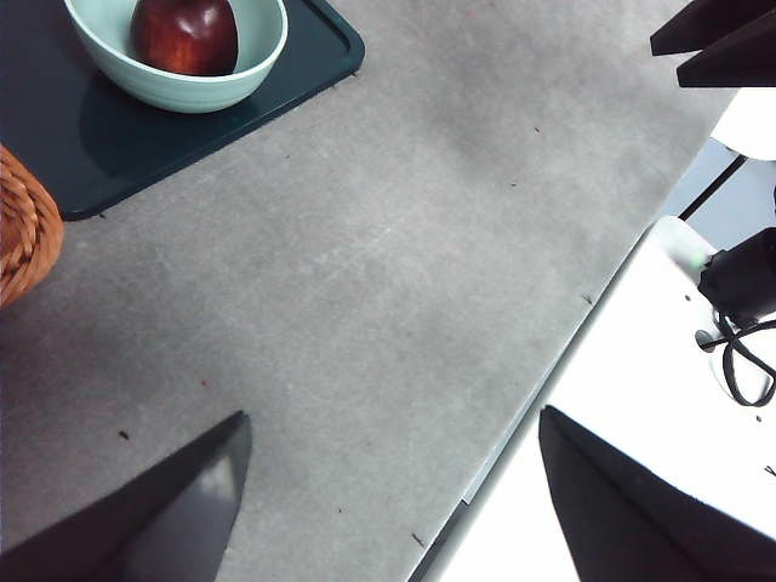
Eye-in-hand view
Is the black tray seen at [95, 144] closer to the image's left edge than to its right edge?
Yes.
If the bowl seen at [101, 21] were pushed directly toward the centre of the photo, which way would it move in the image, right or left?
Right.
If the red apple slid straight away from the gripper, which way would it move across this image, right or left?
Left.
